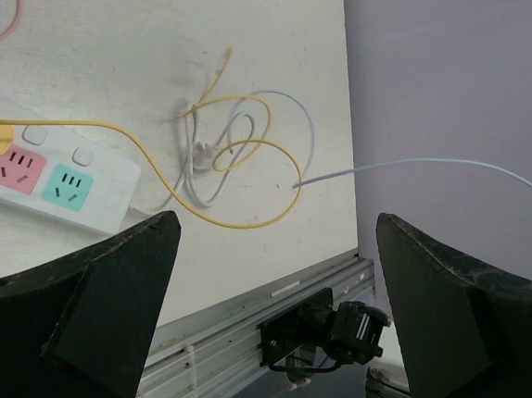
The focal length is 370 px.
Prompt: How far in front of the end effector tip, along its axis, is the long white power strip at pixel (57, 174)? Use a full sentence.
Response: The remaining forward travel before the fingers are even with the long white power strip at pixel (57, 174) is 12.0 centimetres.

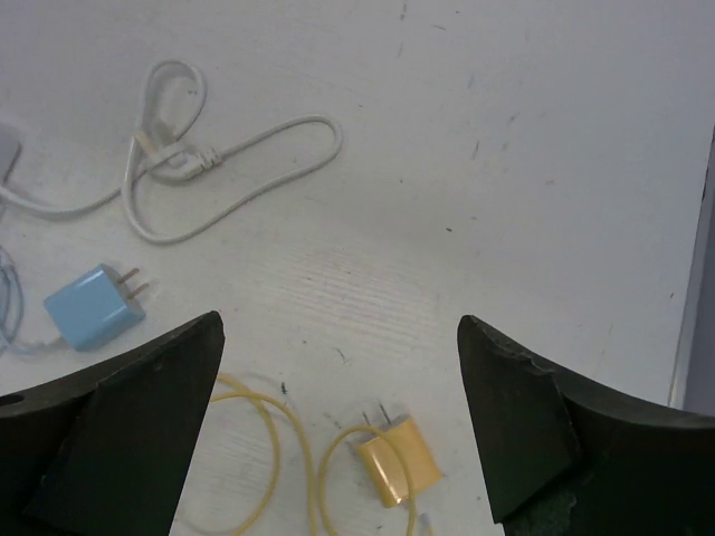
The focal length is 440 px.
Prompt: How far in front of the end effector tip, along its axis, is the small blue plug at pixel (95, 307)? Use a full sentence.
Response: The remaining forward travel before the fingers are even with the small blue plug at pixel (95, 307) is 7.5 centimetres.

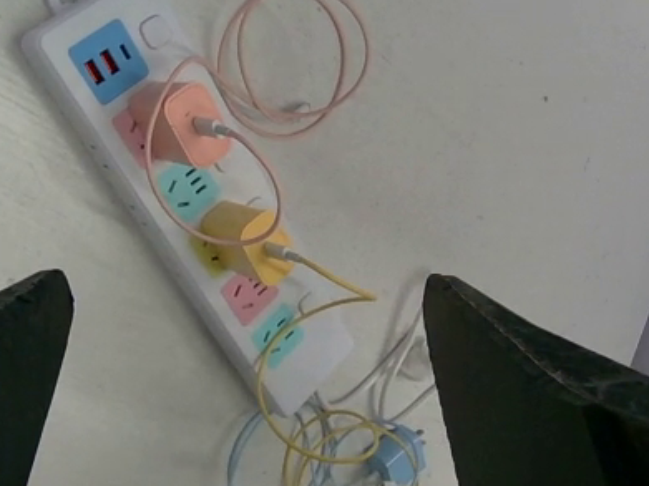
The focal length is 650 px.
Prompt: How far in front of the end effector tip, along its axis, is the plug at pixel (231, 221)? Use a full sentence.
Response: The remaining forward travel before the fingers are even with the plug at pixel (231, 221) is 15.0 centimetres.

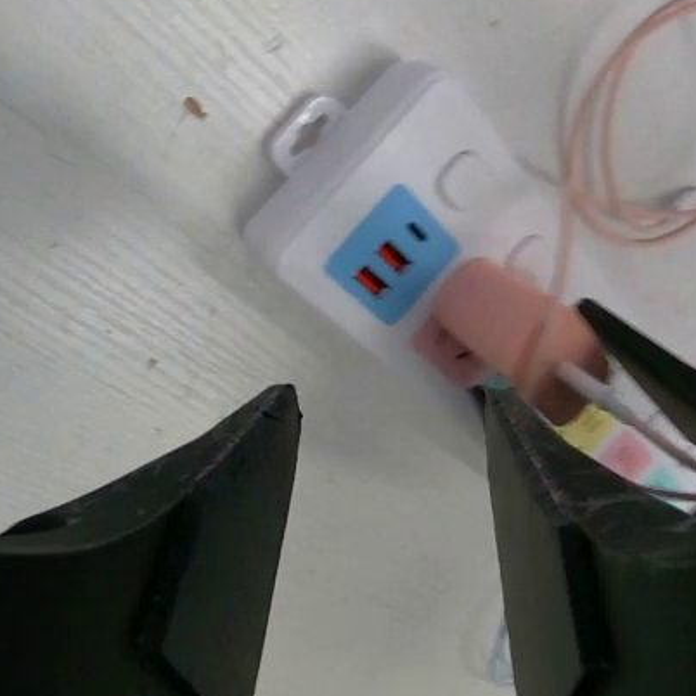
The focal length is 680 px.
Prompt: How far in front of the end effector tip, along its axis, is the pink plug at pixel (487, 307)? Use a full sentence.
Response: The remaining forward travel before the fingers are even with the pink plug at pixel (487, 307) is 5.4 centimetres.

